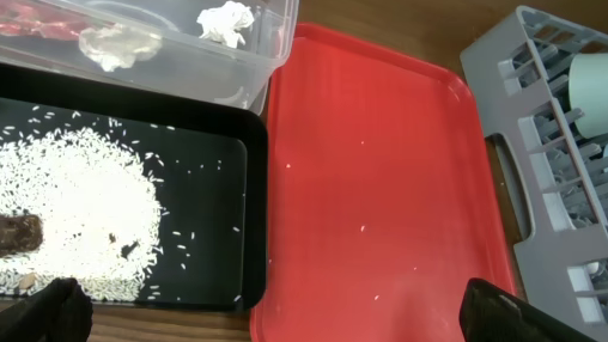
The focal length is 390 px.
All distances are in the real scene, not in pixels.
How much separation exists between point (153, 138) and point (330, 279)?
0.219 m

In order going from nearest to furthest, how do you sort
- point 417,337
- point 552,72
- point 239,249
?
point 239,249 → point 417,337 → point 552,72

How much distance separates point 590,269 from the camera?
0.439m

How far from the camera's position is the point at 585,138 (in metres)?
0.558

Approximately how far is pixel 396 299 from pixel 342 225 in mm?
90

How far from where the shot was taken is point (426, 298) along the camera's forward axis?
413 millimetres

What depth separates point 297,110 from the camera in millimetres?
447

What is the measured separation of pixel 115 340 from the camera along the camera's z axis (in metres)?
0.291

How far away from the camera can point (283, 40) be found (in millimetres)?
353

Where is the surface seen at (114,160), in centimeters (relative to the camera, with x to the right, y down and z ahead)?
(-17.3, -0.9, 34.2)

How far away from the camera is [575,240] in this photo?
444 millimetres

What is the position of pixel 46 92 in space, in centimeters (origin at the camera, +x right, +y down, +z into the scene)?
(-23.0, -7.0, 32.7)

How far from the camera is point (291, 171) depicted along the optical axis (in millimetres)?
412

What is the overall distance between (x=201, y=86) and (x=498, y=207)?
381mm

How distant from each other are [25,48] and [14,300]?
22.9 centimetres

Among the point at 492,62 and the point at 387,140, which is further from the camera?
the point at 492,62

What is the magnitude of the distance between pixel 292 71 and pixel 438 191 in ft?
0.752

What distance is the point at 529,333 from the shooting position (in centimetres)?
7.4

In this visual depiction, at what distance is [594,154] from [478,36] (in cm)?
25.6

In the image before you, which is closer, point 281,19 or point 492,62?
point 281,19

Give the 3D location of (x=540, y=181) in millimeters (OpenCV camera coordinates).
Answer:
(282, 12, 482)

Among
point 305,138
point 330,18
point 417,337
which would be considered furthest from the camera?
point 330,18

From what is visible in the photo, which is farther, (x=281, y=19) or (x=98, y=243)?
(x=281, y=19)
